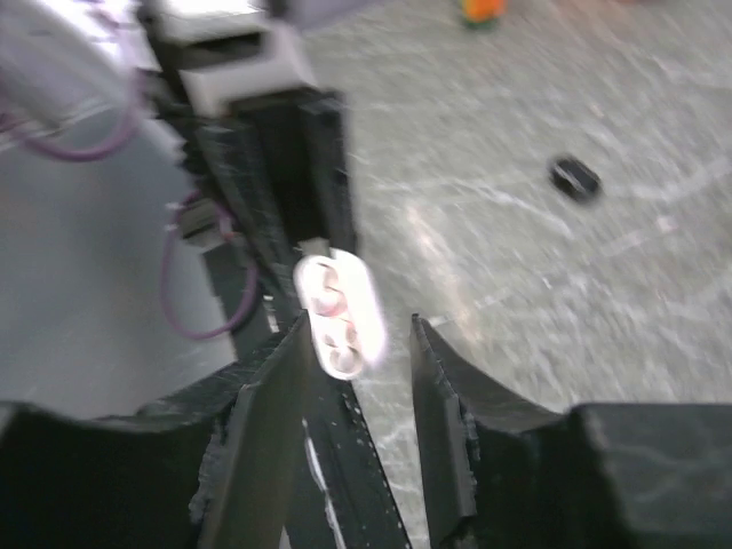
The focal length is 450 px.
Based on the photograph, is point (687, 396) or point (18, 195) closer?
point (687, 396)

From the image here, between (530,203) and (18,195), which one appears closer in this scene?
(530,203)

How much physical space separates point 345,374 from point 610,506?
0.210 m

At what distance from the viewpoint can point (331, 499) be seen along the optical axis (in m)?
0.472

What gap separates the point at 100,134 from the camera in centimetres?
68.0

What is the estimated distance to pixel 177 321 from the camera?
22.06 inches

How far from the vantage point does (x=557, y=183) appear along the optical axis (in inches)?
22.09

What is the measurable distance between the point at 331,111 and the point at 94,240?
53.4 centimetres

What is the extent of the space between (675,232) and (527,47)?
0.328 metres

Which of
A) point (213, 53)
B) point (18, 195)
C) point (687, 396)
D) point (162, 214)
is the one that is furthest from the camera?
point (18, 195)

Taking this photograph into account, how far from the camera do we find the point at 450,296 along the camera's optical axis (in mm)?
533

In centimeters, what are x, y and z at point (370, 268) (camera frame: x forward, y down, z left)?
(55.7, -0.5, 0.5)

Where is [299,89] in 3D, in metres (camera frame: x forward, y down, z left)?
(0.239, -0.097, 0.040)

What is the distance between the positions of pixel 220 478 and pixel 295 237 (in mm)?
237

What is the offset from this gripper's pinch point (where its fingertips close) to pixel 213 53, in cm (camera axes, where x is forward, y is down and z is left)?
(5.7, -12.0, 6.9)

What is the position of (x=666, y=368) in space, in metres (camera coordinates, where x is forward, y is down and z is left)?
(0.479, 0.104, -0.314)

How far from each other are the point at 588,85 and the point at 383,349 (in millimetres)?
562

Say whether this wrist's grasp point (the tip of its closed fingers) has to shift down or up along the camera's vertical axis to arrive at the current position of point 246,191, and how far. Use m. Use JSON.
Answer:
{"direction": "up", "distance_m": 0.060}

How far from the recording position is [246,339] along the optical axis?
1.774 ft

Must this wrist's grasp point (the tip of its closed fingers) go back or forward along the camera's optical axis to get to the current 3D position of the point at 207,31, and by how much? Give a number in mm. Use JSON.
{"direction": "forward", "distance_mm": 38}

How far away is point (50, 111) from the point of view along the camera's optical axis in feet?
2.278

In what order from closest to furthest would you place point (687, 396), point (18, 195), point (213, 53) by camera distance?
point (213, 53) < point (687, 396) < point (18, 195)

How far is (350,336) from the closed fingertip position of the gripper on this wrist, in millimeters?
80

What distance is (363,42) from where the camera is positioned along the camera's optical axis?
681 millimetres

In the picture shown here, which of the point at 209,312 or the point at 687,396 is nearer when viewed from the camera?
the point at 687,396

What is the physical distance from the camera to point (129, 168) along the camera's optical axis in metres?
0.651

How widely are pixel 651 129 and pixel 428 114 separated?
0.947 feet
